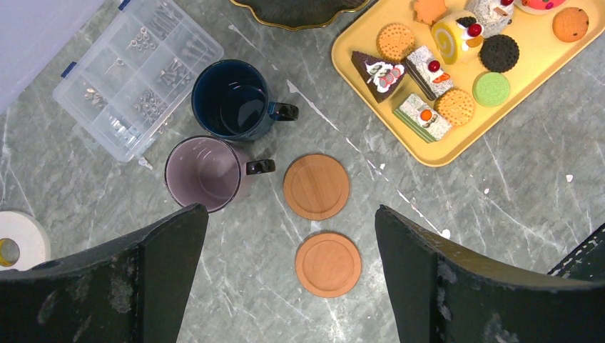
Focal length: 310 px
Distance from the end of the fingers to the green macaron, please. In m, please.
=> Approximately 0.381 m
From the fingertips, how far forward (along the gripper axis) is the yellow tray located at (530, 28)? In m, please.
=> Approximately 0.322 m
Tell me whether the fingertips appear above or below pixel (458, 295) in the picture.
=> Above
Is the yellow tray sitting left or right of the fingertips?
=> Right
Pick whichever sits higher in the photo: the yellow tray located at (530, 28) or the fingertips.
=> The yellow tray located at (530, 28)
